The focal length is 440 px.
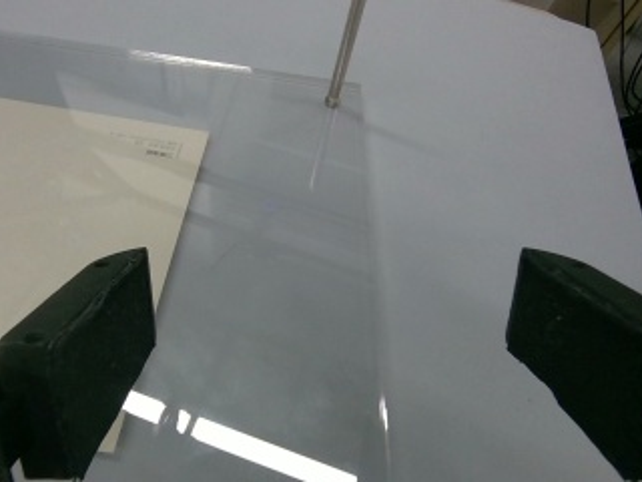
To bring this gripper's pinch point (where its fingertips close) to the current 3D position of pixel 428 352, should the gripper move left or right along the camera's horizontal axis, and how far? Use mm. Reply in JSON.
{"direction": "right", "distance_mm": 35}

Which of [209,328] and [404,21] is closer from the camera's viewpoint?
[209,328]

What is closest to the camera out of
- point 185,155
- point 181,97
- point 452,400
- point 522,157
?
point 452,400

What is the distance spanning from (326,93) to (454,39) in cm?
11.6

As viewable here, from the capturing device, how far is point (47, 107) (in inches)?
7.32

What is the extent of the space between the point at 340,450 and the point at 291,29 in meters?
0.23

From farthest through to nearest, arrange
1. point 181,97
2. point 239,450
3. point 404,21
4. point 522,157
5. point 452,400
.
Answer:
point 404,21 → point 522,157 → point 181,97 → point 452,400 → point 239,450

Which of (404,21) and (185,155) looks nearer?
(185,155)

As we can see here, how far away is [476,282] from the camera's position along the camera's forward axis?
17.6 centimetres

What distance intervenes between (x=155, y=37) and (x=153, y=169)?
0.326 ft

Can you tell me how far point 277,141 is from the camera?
201mm

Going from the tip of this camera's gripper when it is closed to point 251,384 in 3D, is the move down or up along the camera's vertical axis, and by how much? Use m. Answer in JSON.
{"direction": "down", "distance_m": 0.039}

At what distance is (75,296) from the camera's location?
70 millimetres

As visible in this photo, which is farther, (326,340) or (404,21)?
(404,21)

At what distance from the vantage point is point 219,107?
208 mm

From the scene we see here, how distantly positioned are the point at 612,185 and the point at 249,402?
8.24 inches

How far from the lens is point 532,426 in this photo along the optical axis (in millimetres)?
146

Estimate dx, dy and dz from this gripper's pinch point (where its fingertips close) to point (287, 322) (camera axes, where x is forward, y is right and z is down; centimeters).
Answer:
(3.7, -1.3, 2.2)

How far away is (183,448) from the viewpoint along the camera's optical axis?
121 millimetres

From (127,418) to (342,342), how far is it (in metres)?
0.07

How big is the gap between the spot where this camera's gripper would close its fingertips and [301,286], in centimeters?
4.9

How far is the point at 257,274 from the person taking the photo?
0.521 ft

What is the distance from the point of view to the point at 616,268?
19.5cm

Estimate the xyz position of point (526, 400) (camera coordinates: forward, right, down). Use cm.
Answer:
(15.1, 6.9, 5.4)

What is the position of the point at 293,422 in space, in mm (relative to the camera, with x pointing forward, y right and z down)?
(132, -8, 55)

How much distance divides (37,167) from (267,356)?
119 millimetres

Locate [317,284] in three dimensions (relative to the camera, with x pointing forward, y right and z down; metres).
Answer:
(0.161, -0.001, 0.016)
